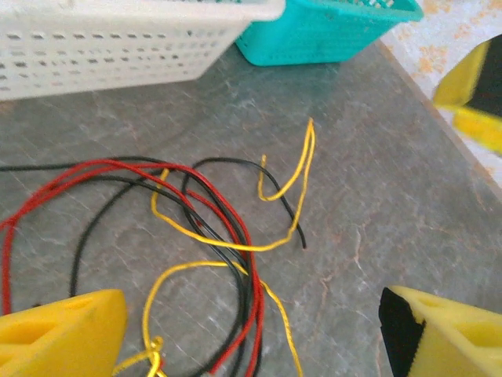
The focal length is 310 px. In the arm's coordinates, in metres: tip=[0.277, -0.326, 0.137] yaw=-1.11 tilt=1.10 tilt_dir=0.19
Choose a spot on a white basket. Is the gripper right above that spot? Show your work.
White basket: at (63, 46)
Going straight down, the gripper lands at: (159, 345)
Gap right in the image ≈ -0.095 m
Gap up in the image ≈ 0.146 m
Image right, in the arm's axes = (cos(yaw), sin(yaw)) = (cos(-1.11), sin(-1.11)) = (0.445, -0.896)
Image up, in the arm's axes = (-sin(yaw), cos(yaw)) = (0.896, 0.445)
Move = gap right * image right + gap up * image up = -0.095 * (0.445, -0.896) + 0.146 * (0.896, 0.445) = (0.089, 0.150) m
Goal = tip + move = (0.277, -0.326) + (0.089, 0.150) = (0.366, -0.176) m
Length of the move = sqrt(0.089^2 + 0.150^2) = 0.174 m
Lined up (within 0.02 m)? 0.174 >= 0.02, so no
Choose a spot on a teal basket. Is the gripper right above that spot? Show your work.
Teal basket: at (323, 31)
Going straight down, the gripper lands at: (159, 345)
Gap right in the image ≈ 0.109 m
Gap up in the image ≈ 0.299 m
Image right, in the arm's axes = (cos(yaw), sin(yaw)) = (cos(-1.11), sin(-1.11)) = (0.445, -0.896)
Image up, in the arm's axes = (-sin(yaw), cos(yaw)) = (0.896, 0.445)
Move = gap right * image right + gap up * image up = 0.109 * (0.445, -0.896) + 0.299 * (0.896, 0.445) = (0.316, 0.035) m
Goal = tip + move = (0.277, -0.326) + (0.316, 0.035) = (0.593, -0.291) m
Length of the move = sqrt(0.316^2 + 0.035^2) = 0.318 m
Lined up (within 0.02 m)? 0.318 >= 0.02, so no
